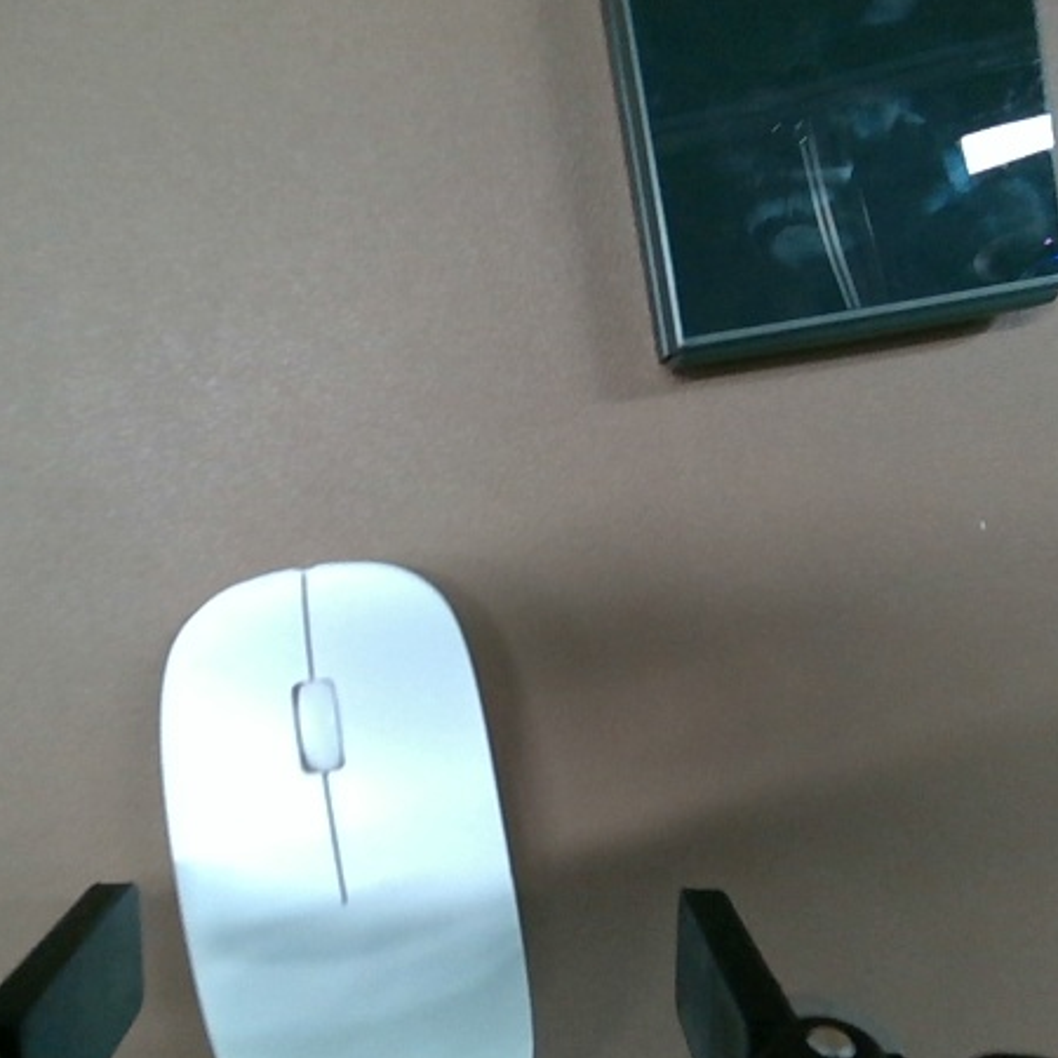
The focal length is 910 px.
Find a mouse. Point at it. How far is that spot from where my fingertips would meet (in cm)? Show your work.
Where the fingertips would meet: pixel (410, 909), depth ≈ 16.4 cm
Mouse: pixel (344, 871), depth ≈ 15.7 cm
Ahead = object depth - fingertip depth = 15.7 - 16.4 = -0.7 cm
Right of the fingertips ≈ -1.1 cm
Down from the fingertips ≈ -0.9 cm
Total distance = sqrt(ahead^2 + right^2 + down^2) = sqrt((-0.7)^2 + (-1.1)^2 + (-0.9)^2) = 1.6 cm
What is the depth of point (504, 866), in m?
0.160
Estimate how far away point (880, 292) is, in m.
0.163
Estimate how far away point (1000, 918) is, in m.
0.186
